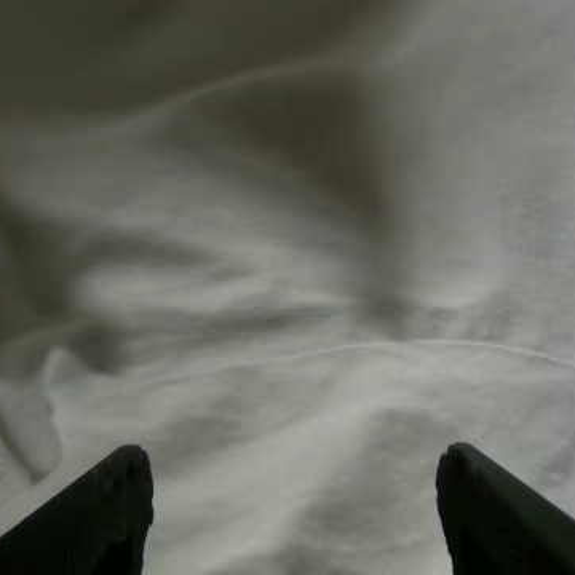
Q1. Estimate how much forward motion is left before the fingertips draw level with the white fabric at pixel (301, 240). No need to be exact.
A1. Approx. 0.02 m

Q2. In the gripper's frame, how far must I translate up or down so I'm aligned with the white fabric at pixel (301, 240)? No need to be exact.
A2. 0.04 m up

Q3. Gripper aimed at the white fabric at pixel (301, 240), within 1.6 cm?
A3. No

